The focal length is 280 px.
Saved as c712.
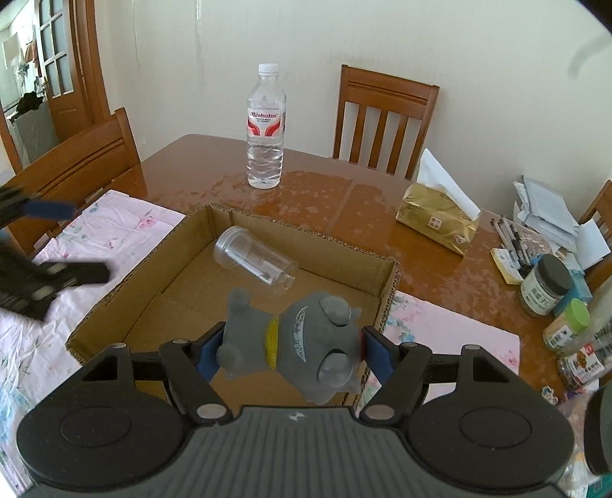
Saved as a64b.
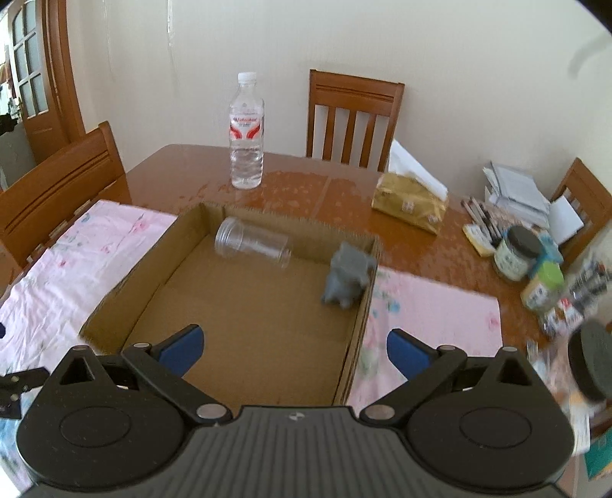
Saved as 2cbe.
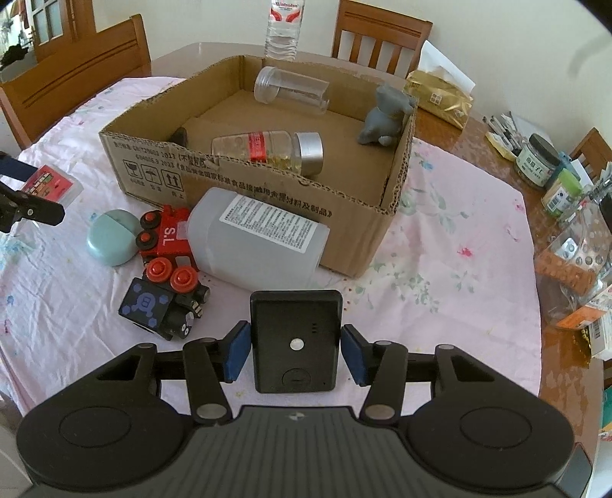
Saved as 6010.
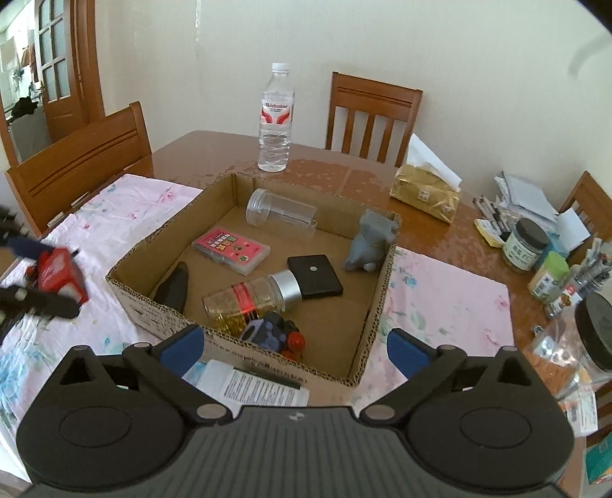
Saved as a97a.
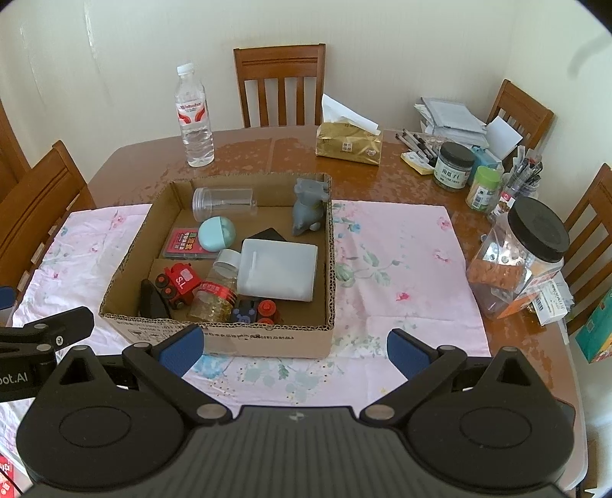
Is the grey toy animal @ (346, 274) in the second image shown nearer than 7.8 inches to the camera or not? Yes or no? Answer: No.
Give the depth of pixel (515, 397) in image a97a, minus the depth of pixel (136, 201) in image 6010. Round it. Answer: -16 inches.
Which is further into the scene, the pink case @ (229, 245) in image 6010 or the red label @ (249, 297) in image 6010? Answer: The pink case.
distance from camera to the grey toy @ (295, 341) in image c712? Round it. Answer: 4 inches.
